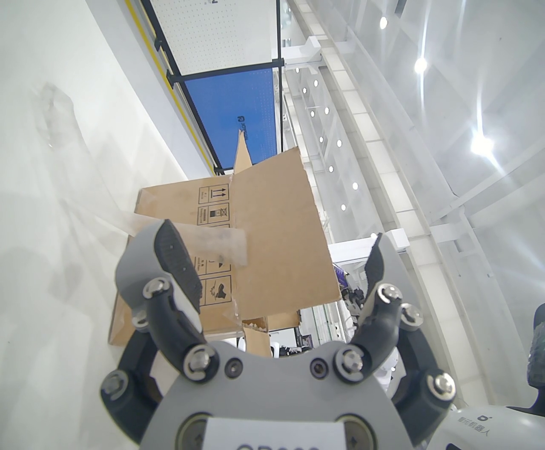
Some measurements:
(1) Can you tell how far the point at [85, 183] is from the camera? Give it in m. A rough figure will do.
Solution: It's about 0.2 m away.
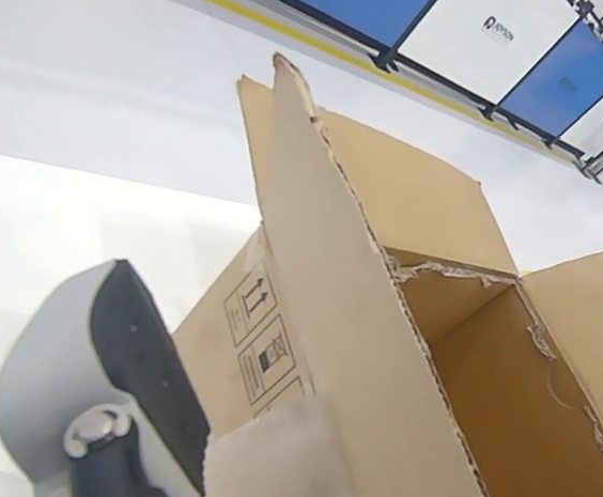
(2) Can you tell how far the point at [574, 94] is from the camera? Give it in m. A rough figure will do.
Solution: It's about 4.2 m away.
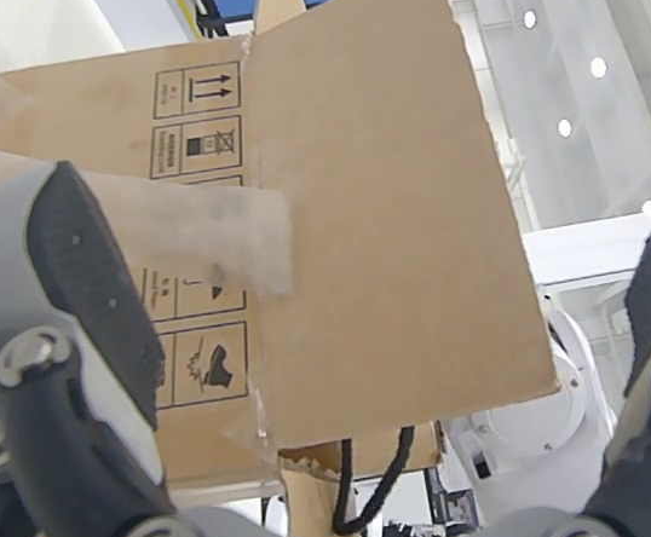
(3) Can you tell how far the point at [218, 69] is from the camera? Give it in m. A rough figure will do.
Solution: It's about 0.3 m away.
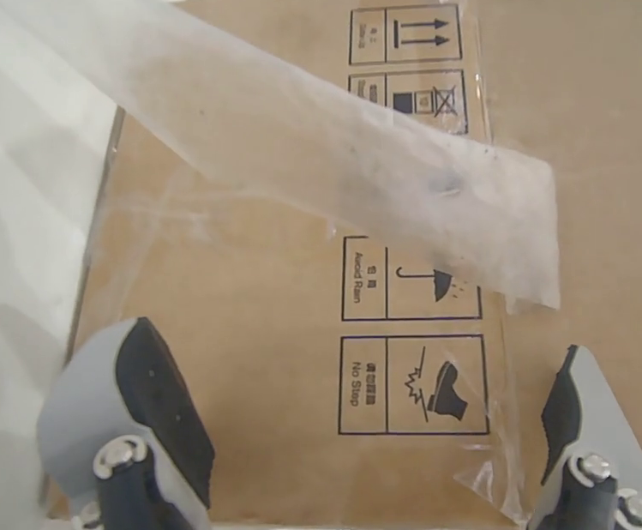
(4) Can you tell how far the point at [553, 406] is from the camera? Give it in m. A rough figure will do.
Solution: It's about 0.1 m away.
